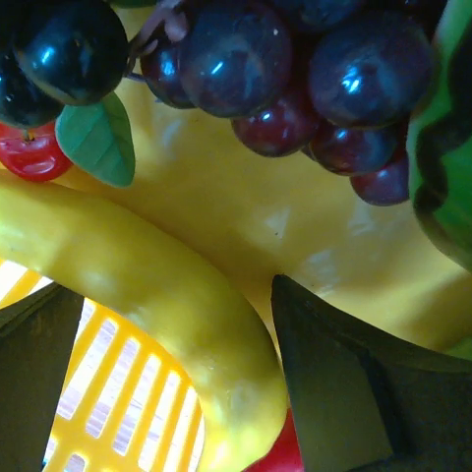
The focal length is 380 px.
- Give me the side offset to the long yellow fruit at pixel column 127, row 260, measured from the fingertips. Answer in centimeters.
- left by 1.3 cm
